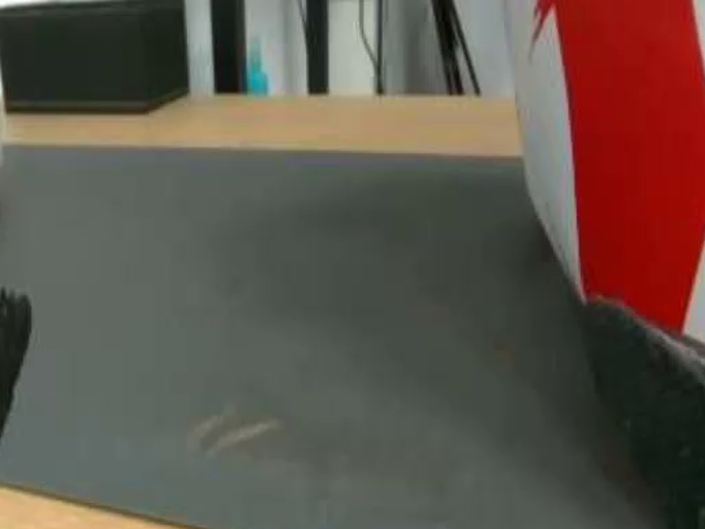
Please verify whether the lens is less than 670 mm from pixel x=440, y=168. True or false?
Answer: true
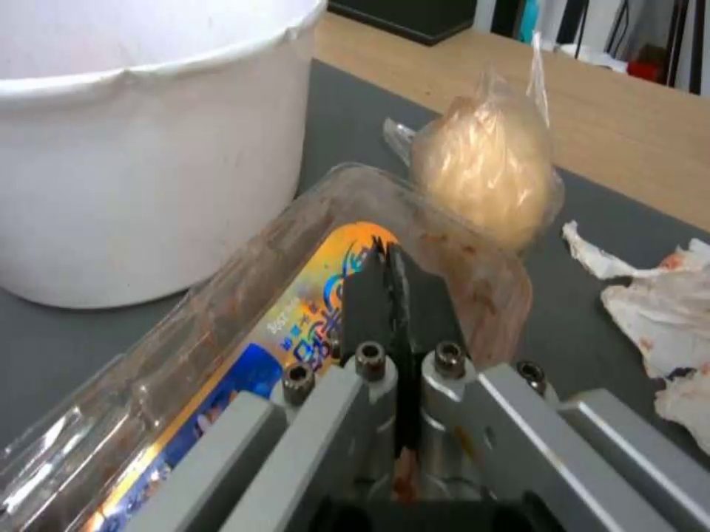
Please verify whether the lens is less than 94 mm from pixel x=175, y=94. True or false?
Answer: false
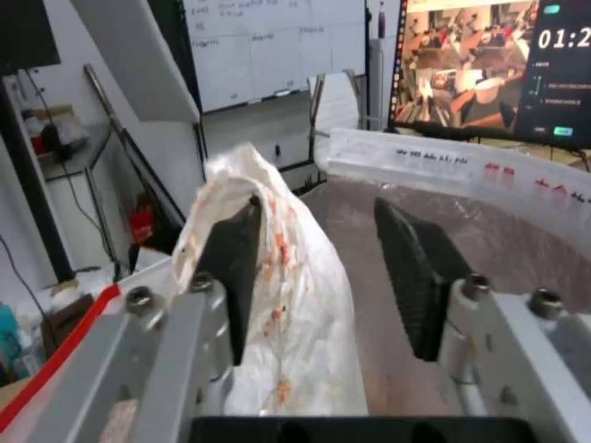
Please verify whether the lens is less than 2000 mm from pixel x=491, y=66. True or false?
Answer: true
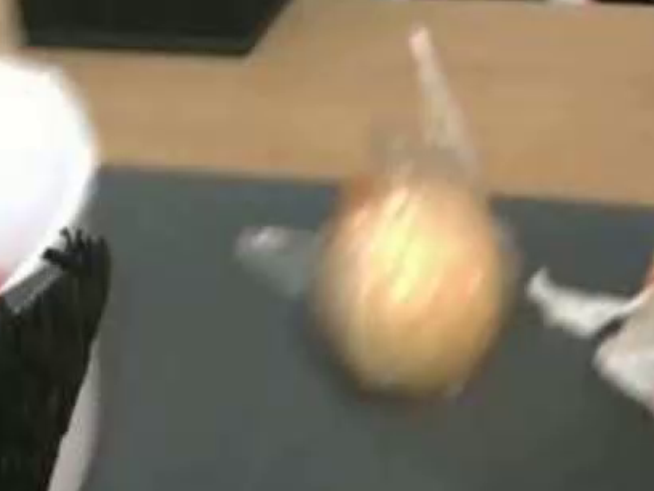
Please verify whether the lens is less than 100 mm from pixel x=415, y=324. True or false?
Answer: false
